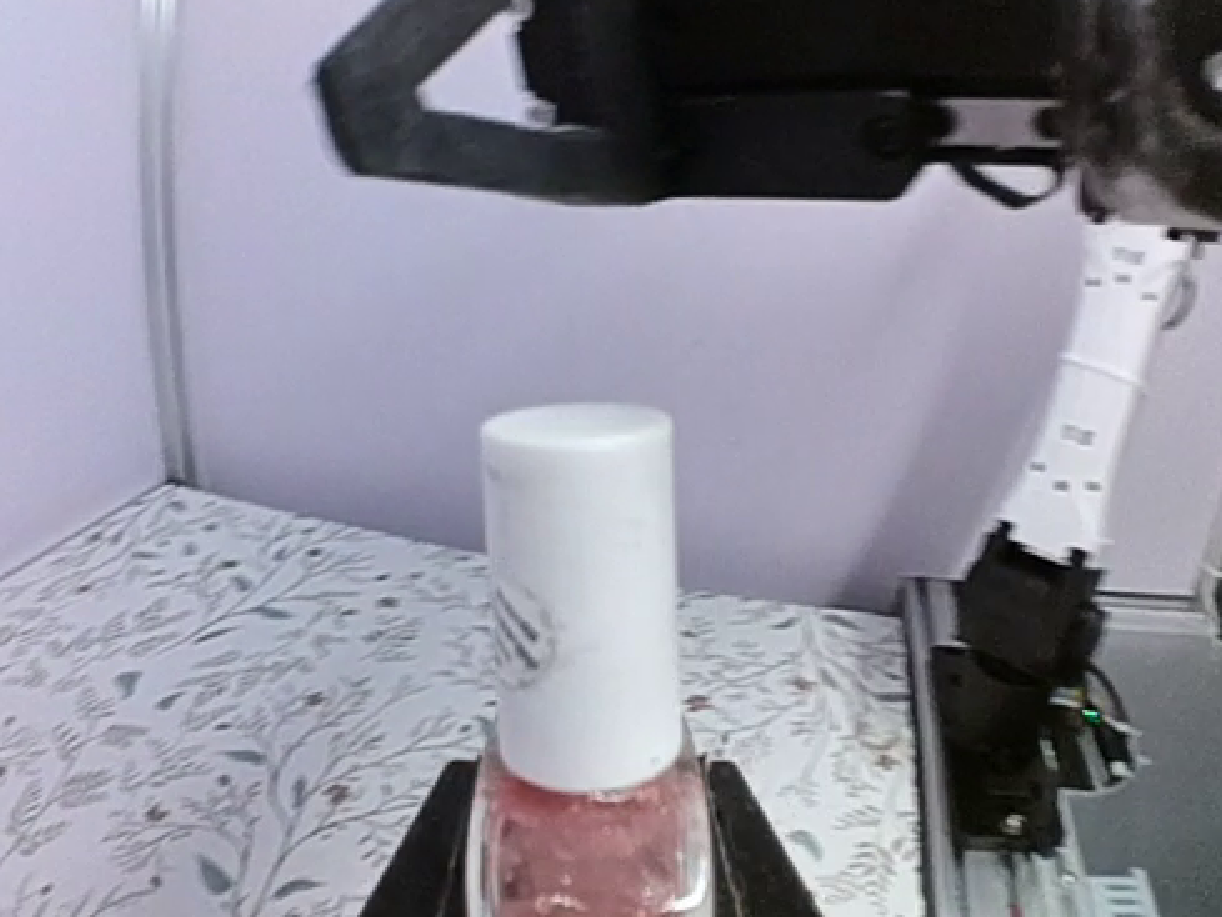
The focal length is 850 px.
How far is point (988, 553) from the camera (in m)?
0.431
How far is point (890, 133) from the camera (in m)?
0.133
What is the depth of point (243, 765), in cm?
43.7
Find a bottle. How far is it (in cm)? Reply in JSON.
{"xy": [591, 820], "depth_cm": 6.4}
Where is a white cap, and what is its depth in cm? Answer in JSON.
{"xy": [576, 475], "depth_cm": 6.2}
